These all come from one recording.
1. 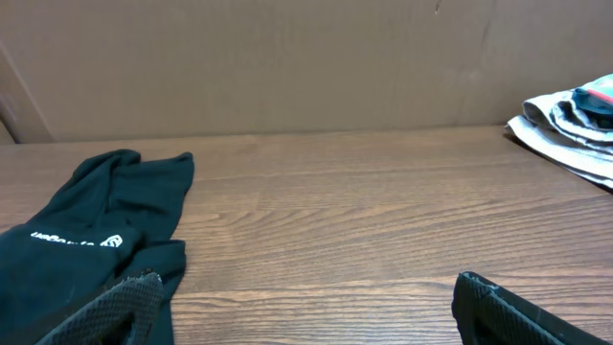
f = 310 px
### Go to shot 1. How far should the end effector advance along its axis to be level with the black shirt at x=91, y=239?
Estimated 6.5 inches.

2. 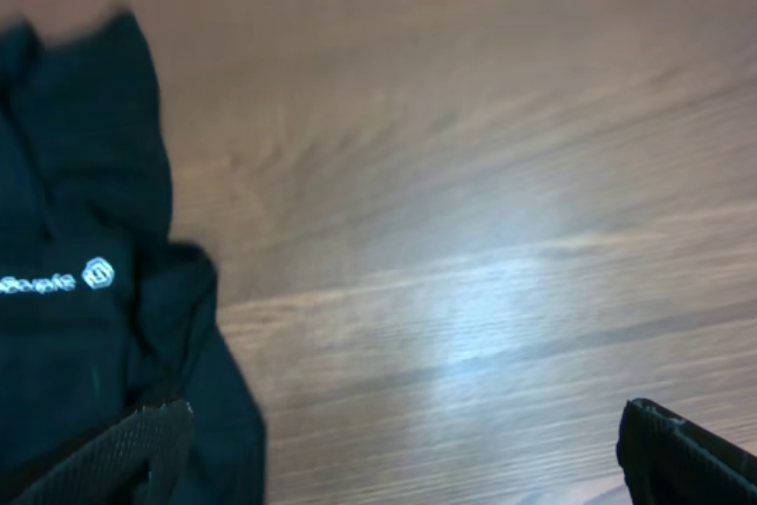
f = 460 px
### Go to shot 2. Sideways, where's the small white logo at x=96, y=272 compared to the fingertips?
Roughly 7.9 inches to the left.

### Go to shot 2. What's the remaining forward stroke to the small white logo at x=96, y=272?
7.4 inches forward.

